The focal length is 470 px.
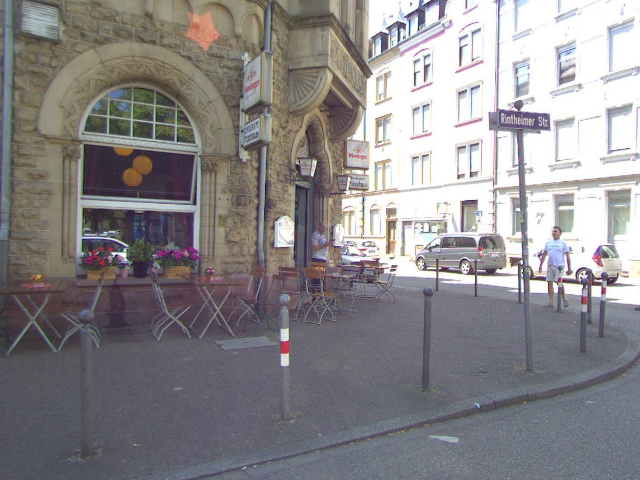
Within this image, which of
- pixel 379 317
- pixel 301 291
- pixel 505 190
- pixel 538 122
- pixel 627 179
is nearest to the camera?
pixel 538 122

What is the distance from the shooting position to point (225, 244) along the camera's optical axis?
7916mm

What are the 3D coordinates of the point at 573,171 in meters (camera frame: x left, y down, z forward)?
(-12.21, -3.19, 22.74)

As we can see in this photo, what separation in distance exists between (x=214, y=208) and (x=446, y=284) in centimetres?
1041

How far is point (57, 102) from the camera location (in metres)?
6.66

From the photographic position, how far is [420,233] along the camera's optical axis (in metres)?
32.9

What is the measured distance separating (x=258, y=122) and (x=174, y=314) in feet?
9.61

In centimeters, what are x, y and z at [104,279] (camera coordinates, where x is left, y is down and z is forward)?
(318, 56, 705)

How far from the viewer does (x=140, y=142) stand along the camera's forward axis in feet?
24.6

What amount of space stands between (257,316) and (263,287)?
54 cm

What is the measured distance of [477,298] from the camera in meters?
11.7

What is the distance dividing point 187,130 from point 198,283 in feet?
9.92

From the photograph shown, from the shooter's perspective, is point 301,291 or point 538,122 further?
point 301,291

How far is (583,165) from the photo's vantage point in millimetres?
22316

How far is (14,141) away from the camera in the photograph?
645 centimetres

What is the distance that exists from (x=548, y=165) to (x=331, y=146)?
16.6 m

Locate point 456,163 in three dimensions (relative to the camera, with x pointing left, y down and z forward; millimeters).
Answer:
(-8591, -4577, 29616)

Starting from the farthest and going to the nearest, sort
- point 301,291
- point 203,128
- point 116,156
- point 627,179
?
point 627,179 > point 116,156 > point 301,291 > point 203,128

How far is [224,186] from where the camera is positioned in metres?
7.85

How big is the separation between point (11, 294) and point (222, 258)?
2950mm

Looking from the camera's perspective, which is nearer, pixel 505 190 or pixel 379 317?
pixel 379 317

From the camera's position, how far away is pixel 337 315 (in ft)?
27.6
